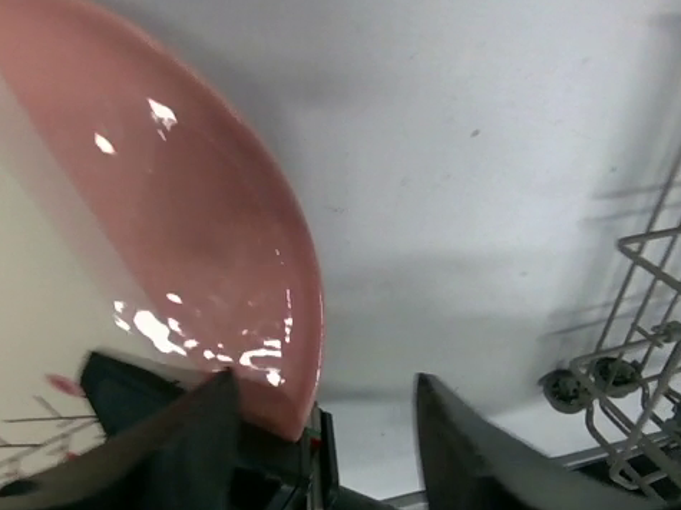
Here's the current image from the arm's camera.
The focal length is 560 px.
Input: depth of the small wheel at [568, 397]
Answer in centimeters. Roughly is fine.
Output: 40 cm
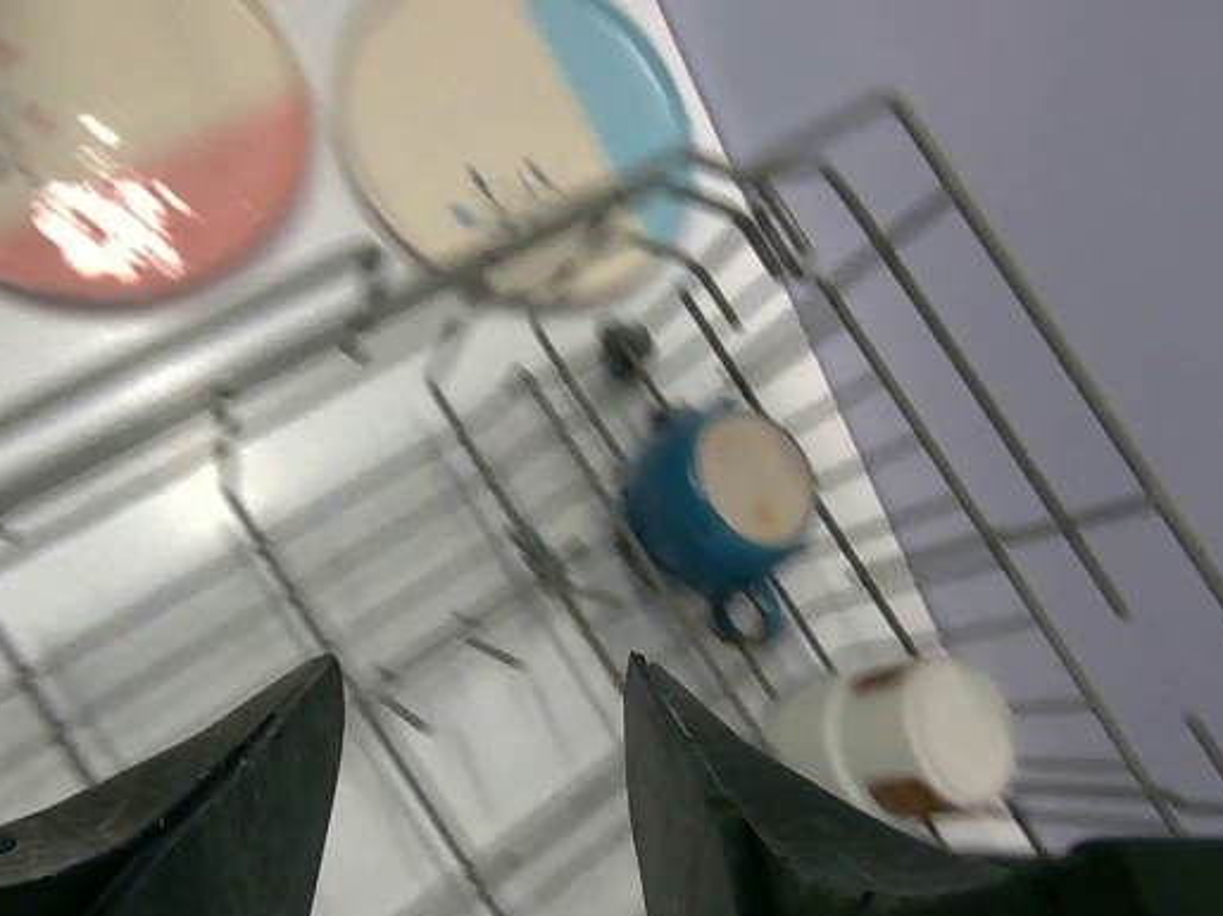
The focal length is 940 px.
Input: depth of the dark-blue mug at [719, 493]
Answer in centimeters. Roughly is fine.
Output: 39 cm
